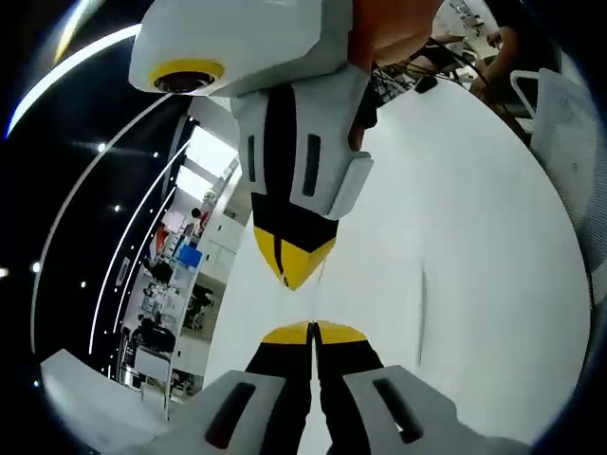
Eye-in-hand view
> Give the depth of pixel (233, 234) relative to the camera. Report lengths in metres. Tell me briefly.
The image puts pixel (233, 234) at a depth of 2.33 m.
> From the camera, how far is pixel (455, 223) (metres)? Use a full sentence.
Seen from the camera, pixel (455, 223) lies at a depth of 0.27 m.
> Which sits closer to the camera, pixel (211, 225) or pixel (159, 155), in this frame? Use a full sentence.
Of pixel (211, 225) and pixel (159, 155), the lower depth value goes to pixel (211, 225).
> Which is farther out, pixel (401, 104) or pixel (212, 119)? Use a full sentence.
In terms of distance to the camera, between pixel (401, 104) and pixel (212, 119) the larger belongs to pixel (212, 119).
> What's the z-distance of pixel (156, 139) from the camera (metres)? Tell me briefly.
The range from the camera to pixel (156, 139) is 3.12 m.
